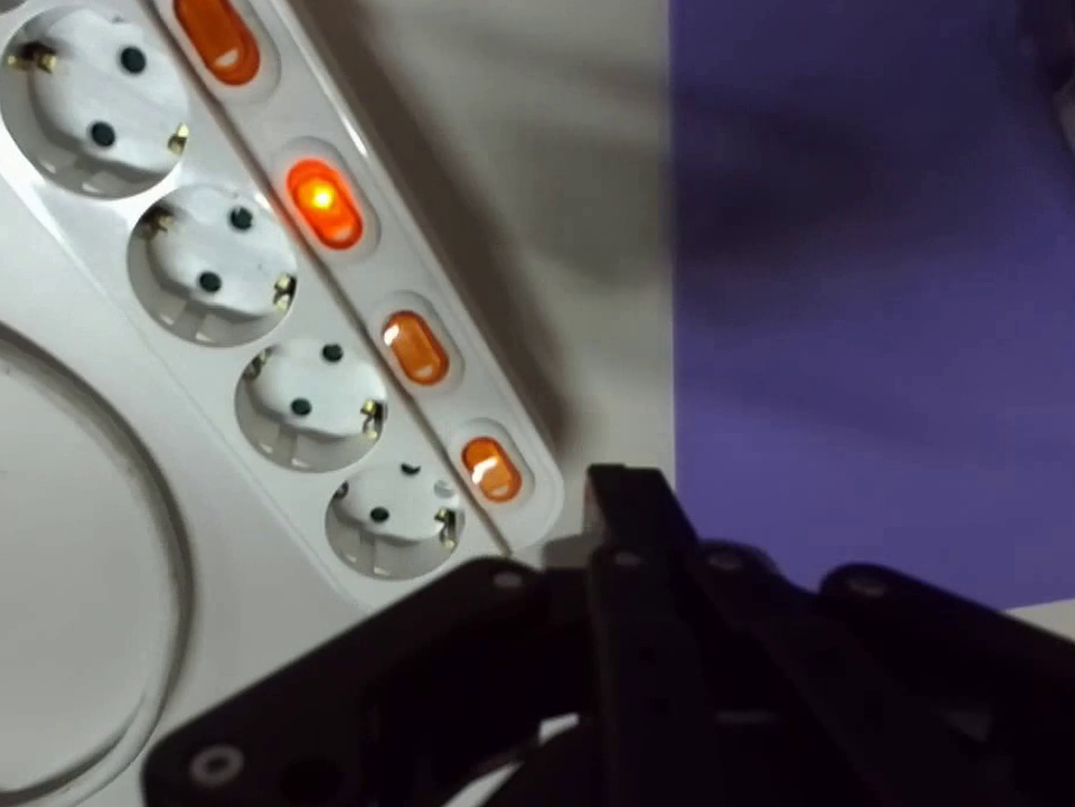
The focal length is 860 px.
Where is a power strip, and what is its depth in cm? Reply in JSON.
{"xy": [153, 113], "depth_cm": 20.5}
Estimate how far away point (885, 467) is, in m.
0.30
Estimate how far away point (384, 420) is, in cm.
24.2
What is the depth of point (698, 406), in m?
0.28
